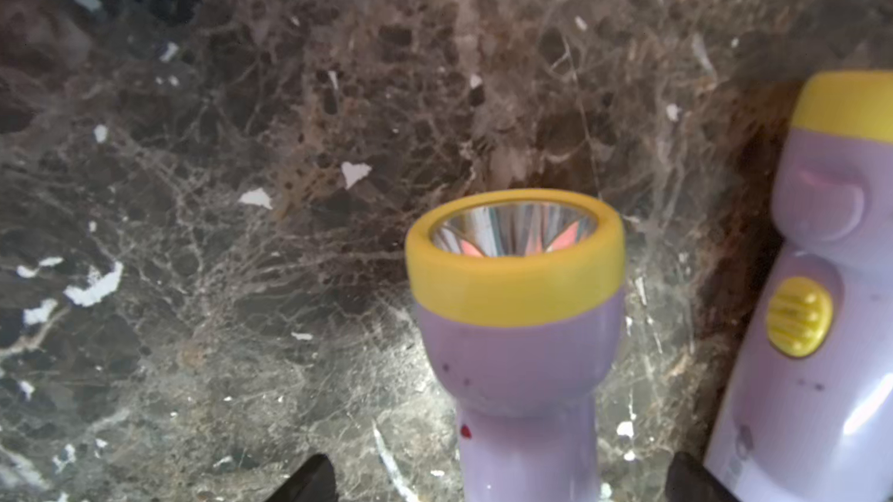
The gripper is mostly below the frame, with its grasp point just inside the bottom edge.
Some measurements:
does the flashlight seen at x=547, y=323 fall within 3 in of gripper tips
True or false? True
